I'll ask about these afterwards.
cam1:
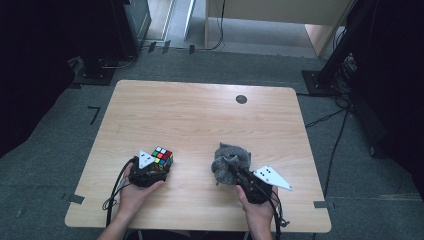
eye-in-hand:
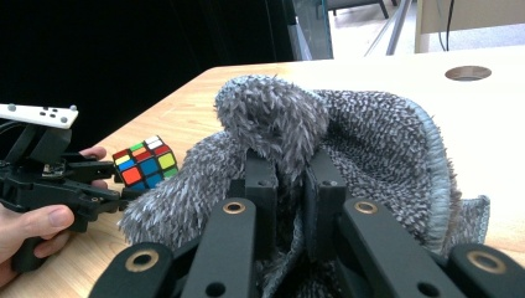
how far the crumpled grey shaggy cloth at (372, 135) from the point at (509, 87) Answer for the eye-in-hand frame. Approximately 0.326 m.
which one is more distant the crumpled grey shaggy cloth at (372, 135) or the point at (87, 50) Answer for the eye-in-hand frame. I'd go with the point at (87, 50).
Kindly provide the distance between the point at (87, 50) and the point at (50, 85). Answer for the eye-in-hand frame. It's about 0.185 m.
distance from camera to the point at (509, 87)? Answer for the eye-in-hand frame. Somewhere near 0.310 m.
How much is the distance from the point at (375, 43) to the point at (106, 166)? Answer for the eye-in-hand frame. Best guess: 2.456 m.
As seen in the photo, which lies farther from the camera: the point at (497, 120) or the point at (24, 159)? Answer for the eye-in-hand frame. The point at (497, 120) is farther.
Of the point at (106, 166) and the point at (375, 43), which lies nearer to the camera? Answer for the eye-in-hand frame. The closer one is the point at (106, 166).
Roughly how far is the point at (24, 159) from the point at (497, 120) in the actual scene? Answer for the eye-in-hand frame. Looks like 0.446 m.
